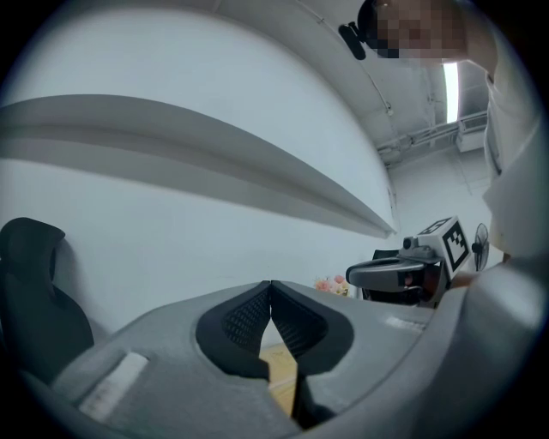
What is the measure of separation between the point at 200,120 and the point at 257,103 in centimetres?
21.6

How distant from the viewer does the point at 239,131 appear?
310 mm

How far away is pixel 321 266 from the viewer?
673 millimetres

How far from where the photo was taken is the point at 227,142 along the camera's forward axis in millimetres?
351

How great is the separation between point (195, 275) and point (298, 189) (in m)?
0.568

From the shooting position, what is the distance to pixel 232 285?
0.393 meters

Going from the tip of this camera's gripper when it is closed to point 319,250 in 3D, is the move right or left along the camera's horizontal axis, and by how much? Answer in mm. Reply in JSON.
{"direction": "right", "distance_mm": 240}

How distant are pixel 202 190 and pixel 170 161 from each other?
0.145m

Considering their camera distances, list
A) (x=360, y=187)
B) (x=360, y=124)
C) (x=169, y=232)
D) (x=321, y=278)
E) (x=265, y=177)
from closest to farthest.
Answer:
(x=169, y=232), (x=265, y=177), (x=321, y=278), (x=360, y=187), (x=360, y=124)

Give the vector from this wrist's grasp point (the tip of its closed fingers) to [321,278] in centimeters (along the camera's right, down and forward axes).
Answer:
(25.3, 28.3, 55.2)

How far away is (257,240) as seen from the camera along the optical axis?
0.472 m

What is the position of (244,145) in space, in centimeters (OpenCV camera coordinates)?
(-9.4, -22.7, 36.4)

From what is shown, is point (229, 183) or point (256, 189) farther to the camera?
point (256, 189)

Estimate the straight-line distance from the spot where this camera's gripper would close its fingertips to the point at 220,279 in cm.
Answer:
35.1

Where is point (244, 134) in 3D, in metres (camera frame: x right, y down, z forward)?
(-0.085, -0.235, 0.319)

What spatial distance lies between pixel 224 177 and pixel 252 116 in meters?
0.221

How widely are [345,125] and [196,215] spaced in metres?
1.362

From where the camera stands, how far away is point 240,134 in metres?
0.320

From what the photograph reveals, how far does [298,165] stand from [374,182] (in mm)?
1303

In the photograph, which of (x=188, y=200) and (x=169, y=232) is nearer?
(x=169, y=232)

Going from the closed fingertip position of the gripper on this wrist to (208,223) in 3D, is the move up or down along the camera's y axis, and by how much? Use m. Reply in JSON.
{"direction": "up", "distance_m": 0.037}

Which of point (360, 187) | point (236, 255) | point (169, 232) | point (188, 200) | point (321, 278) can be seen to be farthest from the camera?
point (360, 187)

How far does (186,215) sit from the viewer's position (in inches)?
13.50

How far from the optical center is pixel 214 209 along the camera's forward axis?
0.396 metres

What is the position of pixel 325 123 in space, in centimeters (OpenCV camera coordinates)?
(31.0, -57.5, 65.4)

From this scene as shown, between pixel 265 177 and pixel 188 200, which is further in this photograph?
pixel 265 177

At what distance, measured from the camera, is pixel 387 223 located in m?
1.411
